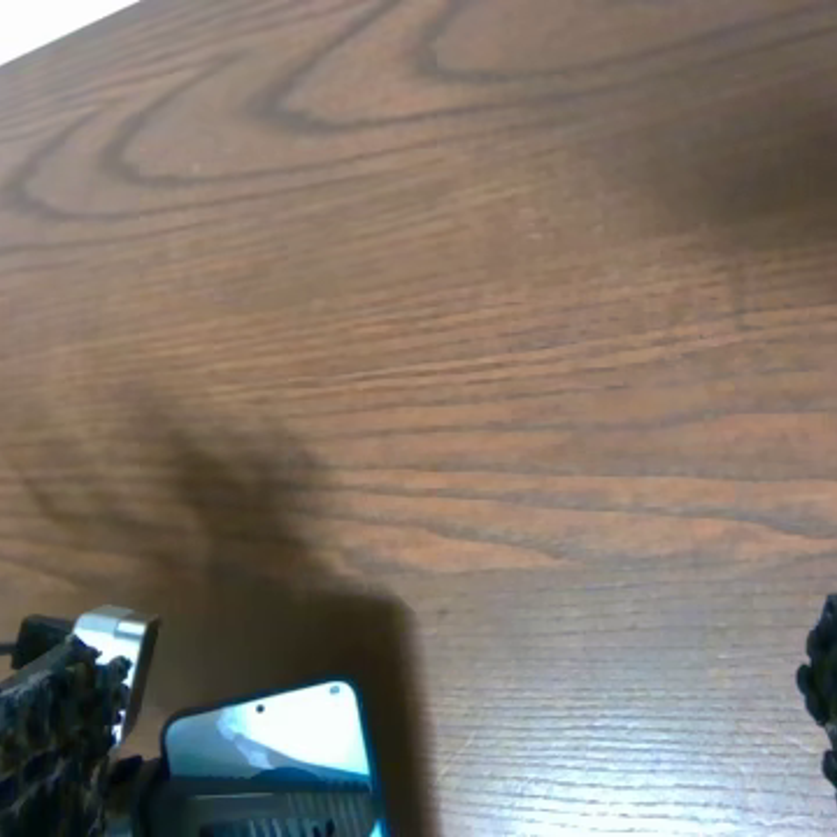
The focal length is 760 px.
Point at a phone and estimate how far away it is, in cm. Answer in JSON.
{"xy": [268, 759], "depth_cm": 28.6}
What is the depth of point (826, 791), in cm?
8.6
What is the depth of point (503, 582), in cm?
31.3
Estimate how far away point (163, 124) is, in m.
0.434
